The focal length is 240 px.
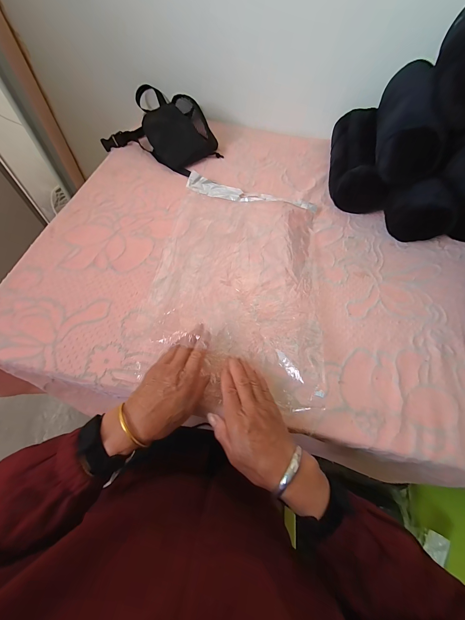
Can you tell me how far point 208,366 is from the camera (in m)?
0.38

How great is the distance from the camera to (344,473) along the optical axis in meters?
0.75

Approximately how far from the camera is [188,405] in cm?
30.8

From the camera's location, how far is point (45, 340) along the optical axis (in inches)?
14.97

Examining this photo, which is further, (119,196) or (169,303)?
(119,196)

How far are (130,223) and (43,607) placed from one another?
20.73 inches

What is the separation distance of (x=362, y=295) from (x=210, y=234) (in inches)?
12.84

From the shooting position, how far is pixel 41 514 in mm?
240

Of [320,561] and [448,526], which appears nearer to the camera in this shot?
[320,561]

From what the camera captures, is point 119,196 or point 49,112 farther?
point 49,112

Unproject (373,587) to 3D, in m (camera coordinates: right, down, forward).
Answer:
(0.131, 0.259, 0.227)

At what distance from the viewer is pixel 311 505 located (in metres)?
0.26

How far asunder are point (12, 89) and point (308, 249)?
119.6cm

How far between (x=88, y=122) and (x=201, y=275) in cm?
90.0

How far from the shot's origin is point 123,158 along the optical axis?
24.29 inches

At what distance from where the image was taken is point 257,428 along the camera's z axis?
289 millimetres

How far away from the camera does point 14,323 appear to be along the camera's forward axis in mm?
388

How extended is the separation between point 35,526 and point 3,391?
0.36m

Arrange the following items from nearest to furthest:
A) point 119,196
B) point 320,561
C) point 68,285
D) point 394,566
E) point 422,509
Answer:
point 394,566 → point 320,561 → point 68,285 → point 119,196 → point 422,509

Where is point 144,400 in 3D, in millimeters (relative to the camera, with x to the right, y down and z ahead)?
(-107, 110, 294)

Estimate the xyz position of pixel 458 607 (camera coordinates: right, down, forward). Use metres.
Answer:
(0.199, 0.263, 0.215)

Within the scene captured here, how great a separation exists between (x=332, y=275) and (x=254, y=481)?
0.38m

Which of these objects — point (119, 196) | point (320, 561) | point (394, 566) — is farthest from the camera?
point (119, 196)
